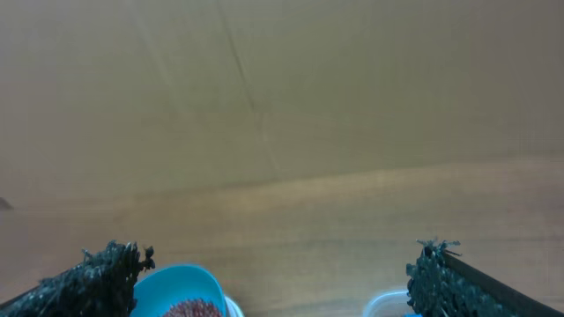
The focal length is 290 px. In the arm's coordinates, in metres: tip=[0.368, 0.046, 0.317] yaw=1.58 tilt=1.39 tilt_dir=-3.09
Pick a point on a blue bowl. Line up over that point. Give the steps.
Blue bowl: pixel (182, 282)
Going straight down, the gripper lands: below the picture
Gap right in the picture ≈ -0.201 m
Gap up in the picture ≈ 0.160 m
Picture right, in the arm's axes = (cos(yaw), sin(yaw)) = (cos(1.58), sin(1.58)) = (-0.009, 1.000)
Picture up, in the arm's axes = (-sin(yaw), cos(yaw)) = (-1.000, -0.009)
Move = gap right × picture right + gap up × picture up = -0.201 × (-0.009, 1.000) + 0.160 × (-1.000, -0.009) = (-0.158, -0.202) m
New position = tip + move = (0.368, 0.046) + (-0.158, -0.202) = (0.210, -0.156) m
Distance to move = √((-0.158)² + (-0.202)²) = 0.256 m
Lined up already (within 0.02 m)? 0.256 ≥ 0.02, so no
